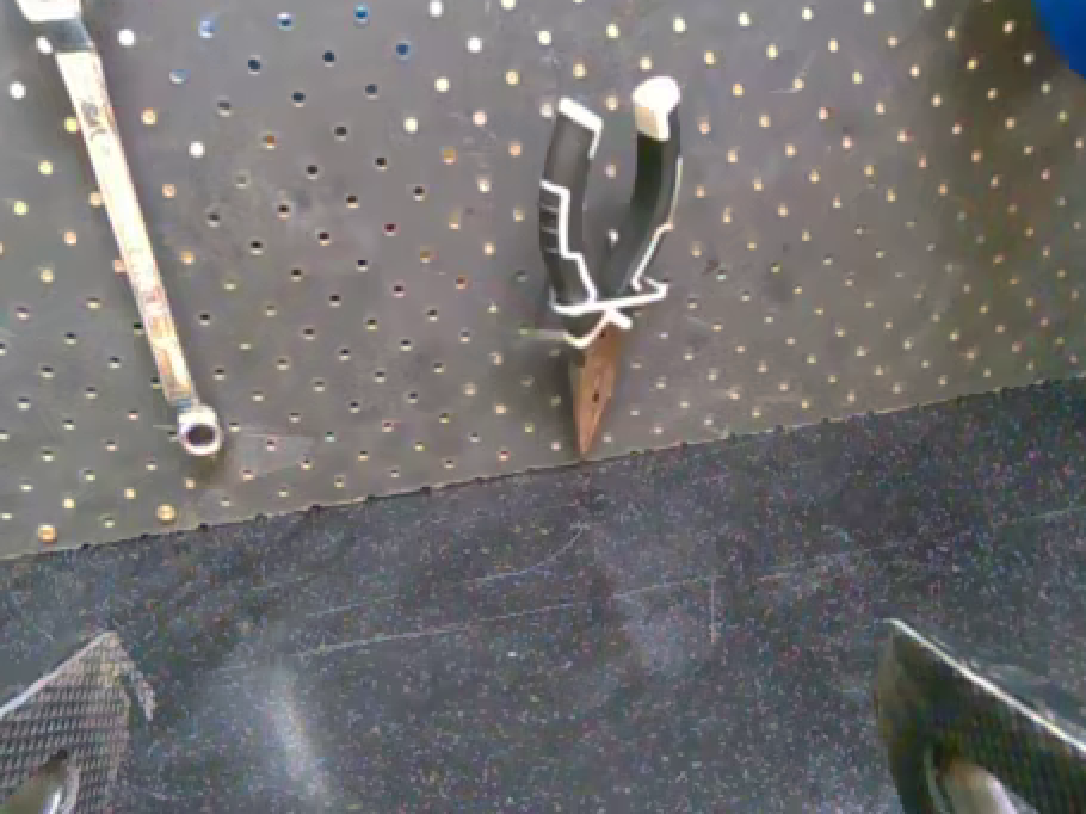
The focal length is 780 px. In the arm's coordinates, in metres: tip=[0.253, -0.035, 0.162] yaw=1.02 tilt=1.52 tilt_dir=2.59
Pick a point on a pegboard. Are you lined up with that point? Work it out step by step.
Pegboard: at (352, 239)
Going straight down, the gripper lands: below the image
Error right in the image ≈ -0.069 m
Error up in the image ≈ 0.236 m
Image right, in the arm's axes = (cos(yaw), sin(yaw)) = (cos(1.02), sin(1.02)) = (0.523, 0.852)
Image up, in the arm's axes = (-sin(yaw), cos(yaw)) = (-0.852, 0.523)
Move = error right × image right + error up × image up = -0.069 × (0.523, 0.852) + 0.236 × (-0.852, 0.523) = (-0.237, 0.065) m
Target = tip + move = (0.253, -0.035) + (-0.237, 0.065) = (0.016, 0.030) m
Length of the move = √((-0.237)² + 0.065²) = 0.246 m
Lined up (within 0.02 m)? 0.246 ≥ 0.02, so no
